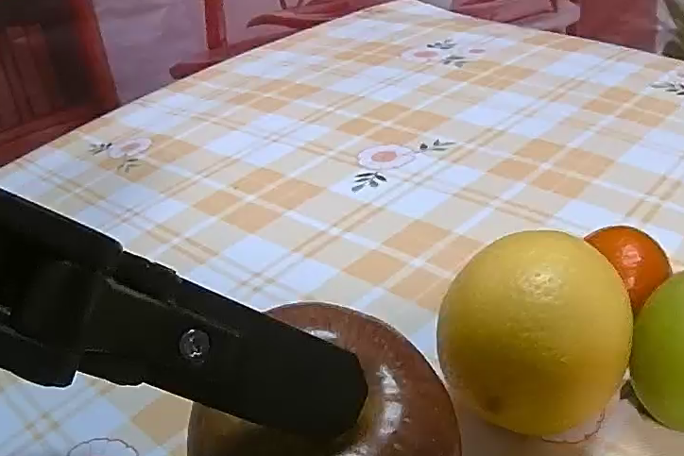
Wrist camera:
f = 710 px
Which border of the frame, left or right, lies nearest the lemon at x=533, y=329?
right
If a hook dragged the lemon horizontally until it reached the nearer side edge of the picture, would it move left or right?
right
